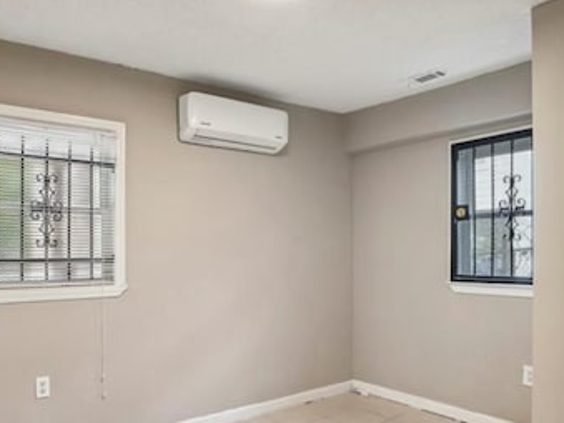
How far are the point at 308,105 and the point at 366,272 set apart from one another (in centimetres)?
149

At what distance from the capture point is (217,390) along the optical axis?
347cm

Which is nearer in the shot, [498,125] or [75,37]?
[75,37]

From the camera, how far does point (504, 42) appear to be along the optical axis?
2.92m

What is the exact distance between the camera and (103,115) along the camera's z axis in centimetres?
314

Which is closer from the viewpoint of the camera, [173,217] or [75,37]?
[75,37]

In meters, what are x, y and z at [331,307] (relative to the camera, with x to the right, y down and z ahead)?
(0.43, 0.84, 4.30)

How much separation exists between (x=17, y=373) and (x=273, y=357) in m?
1.83

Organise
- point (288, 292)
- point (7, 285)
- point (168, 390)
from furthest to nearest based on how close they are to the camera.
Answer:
point (288, 292)
point (168, 390)
point (7, 285)

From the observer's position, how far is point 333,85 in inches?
145

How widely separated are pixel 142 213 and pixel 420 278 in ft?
7.08

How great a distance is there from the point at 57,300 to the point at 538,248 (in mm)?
2601

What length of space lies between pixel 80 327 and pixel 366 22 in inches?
92.6

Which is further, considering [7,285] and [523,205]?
[523,205]

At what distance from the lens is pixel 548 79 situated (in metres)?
2.38

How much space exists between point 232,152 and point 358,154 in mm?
1269

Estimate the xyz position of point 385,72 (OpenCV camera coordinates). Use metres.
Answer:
(0.68, -0.90, 3.40)

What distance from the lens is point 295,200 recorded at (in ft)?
13.5

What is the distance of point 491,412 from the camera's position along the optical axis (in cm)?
336

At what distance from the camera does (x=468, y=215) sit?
367cm

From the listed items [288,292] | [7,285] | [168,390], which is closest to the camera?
[7,285]

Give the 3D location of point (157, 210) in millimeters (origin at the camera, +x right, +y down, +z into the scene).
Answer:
(-831, 3, 3323)

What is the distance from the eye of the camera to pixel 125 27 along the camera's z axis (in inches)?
106
